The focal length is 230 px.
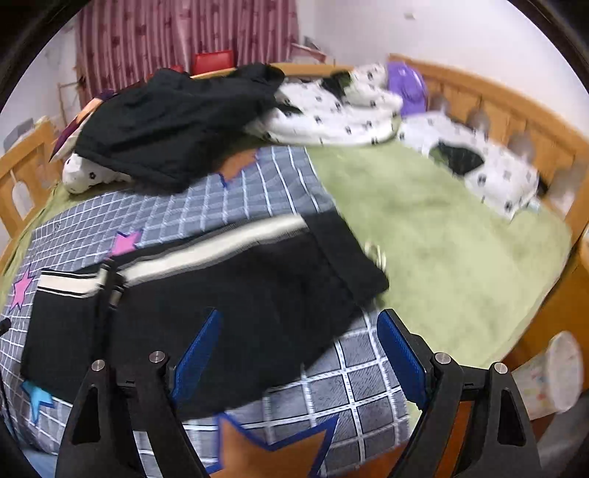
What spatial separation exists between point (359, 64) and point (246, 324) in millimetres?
1855

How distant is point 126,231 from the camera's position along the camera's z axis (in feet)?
1.238

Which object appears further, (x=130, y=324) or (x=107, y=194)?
(x=107, y=194)

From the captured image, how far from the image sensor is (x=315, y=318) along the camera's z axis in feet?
0.748

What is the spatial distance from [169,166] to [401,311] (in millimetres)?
522

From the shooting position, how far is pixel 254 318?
0.238 metres

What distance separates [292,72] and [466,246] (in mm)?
1021

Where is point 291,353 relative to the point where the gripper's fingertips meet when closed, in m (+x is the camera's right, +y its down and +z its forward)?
(-0.009, 0.068, 0.085)

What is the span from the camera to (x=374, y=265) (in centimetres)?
25.0

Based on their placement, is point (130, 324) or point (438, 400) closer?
point (438, 400)

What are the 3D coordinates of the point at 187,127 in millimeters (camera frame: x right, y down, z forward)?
(-256, -284, 419)

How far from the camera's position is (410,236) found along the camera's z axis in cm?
35.7

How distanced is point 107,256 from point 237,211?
28.7 cm

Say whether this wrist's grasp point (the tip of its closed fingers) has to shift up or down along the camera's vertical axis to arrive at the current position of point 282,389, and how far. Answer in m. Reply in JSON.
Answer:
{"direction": "down", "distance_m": 0.104}

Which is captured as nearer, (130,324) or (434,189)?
(130,324)

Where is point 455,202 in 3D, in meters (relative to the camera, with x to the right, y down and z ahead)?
(0.380, -0.117, 0.445)

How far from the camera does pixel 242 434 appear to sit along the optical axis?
6.44 inches

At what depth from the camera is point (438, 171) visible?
56.4cm

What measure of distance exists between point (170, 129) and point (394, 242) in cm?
53.1

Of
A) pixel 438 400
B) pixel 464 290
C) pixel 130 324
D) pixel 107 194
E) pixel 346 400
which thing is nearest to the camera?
pixel 438 400

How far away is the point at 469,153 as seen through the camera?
543mm

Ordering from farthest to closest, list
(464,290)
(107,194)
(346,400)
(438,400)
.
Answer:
(107,194) > (464,290) > (346,400) > (438,400)

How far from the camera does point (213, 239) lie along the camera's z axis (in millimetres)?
318

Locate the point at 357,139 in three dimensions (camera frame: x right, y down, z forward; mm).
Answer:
(191, -360, 659)

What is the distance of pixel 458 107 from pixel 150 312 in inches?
51.55

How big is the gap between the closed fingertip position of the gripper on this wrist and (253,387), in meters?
0.129

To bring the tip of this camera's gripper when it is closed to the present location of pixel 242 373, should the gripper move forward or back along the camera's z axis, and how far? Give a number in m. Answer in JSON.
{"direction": "forward", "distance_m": 0.072}
